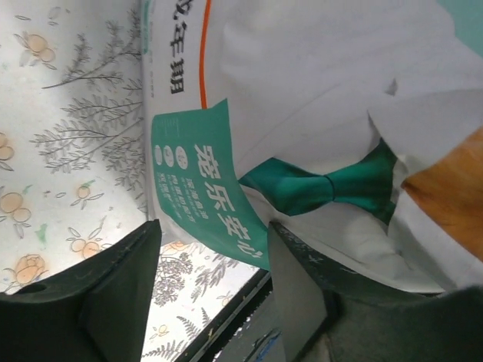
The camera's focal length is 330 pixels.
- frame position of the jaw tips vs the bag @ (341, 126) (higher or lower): lower
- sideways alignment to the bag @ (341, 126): right 0.042 metres
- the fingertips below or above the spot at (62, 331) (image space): above
